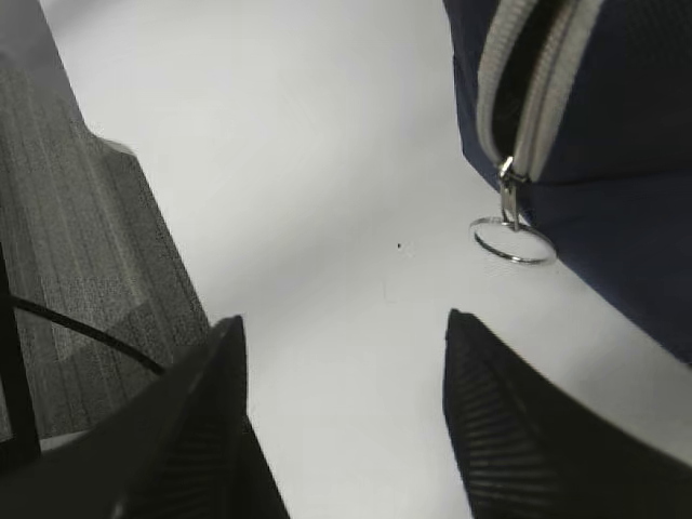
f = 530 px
Given the spot at pixel (307, 122) and the spot at pixel (660, 181), return the one closer to the camera.
spot at pixel (660, 181)
Estimate how far the spot at pixel (558, 338) lies from the spot at pixel (307, 122) in the physical scene. I need it in mm.
186
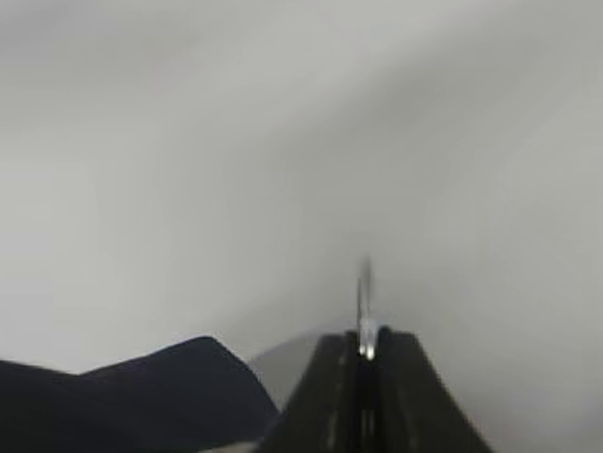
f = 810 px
Given the spot at pixel (33, 258) and the spot at pixel (484, 336), return the one closer to the camera.
spot at pixel (484, 336)
Estimate how far the spot at pixel (445, 172) lies from the spot at pixel (352, 394) in the physical scene. I need it in mm.
226
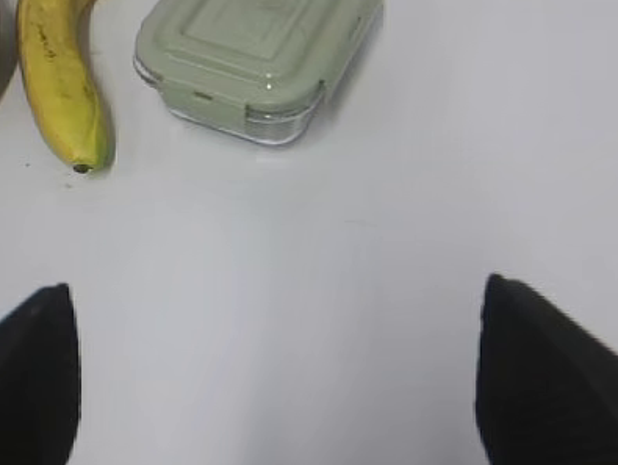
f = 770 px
Estimate how far the spot at pixel (515, 349) lies from the spot at pixel (316, 234) in the physical scene. I need it in mm.
285
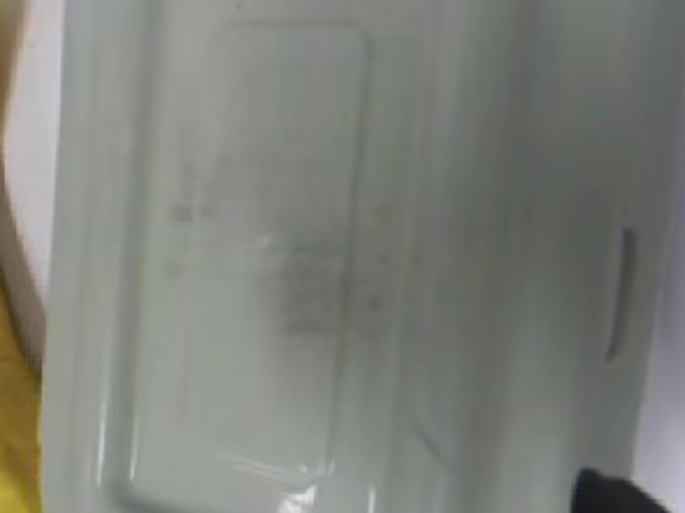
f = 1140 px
Estimate how far the spot at pixel (655, 84) lies from the spot at pixel (518, 442) in the physical scene. I need it in mm.
51
